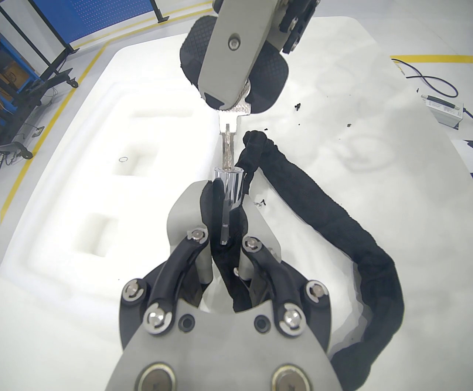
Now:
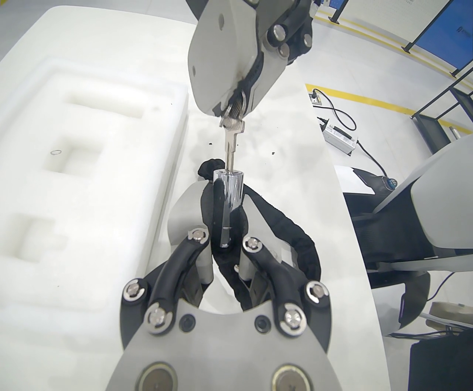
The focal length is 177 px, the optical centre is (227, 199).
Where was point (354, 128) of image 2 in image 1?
[455, 94]
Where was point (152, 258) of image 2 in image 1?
hidden
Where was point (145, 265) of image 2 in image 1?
hidden
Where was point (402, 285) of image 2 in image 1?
out of view
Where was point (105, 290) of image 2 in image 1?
hidden
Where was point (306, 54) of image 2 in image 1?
[372, 26]
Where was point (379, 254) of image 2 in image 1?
out of view
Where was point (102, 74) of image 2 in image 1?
[157, 87]
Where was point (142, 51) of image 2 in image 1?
hidden
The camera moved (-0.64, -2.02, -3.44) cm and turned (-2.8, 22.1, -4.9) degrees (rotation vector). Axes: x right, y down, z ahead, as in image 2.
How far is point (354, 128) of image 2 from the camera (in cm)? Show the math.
Same point in image 1: (455, 94)
Lens distortion: too large to triangulate
Depth by eye ≈ 137.5 cm
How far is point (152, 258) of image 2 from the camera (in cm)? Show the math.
Same point in image 1: hidden, so can't triangulate
Depth by eye ≈ 19.2 cm
